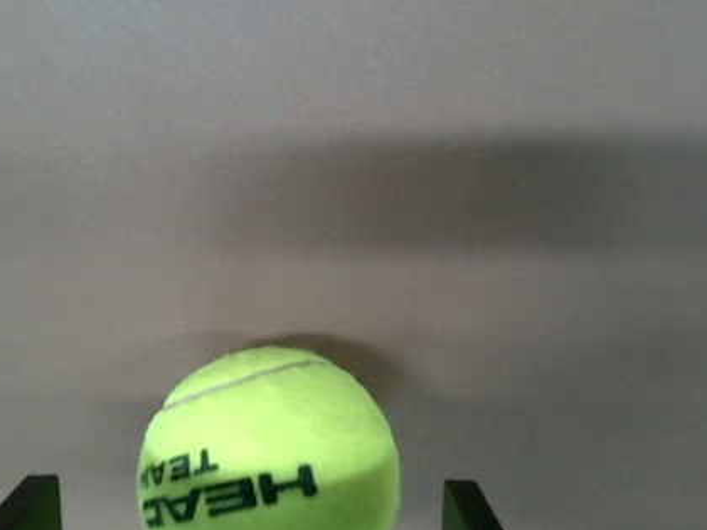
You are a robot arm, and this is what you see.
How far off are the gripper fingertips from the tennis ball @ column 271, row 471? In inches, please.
1.0 inches.

